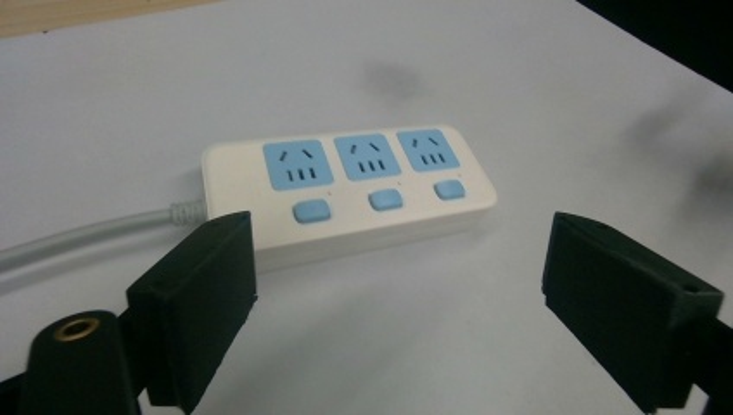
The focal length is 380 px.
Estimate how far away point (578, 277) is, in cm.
8.4
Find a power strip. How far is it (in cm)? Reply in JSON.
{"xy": [344, 194], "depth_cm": 20.9}
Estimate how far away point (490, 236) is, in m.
0.253
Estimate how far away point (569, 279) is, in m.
0.086
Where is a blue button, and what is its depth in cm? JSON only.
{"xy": [312, 211], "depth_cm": 19.7}
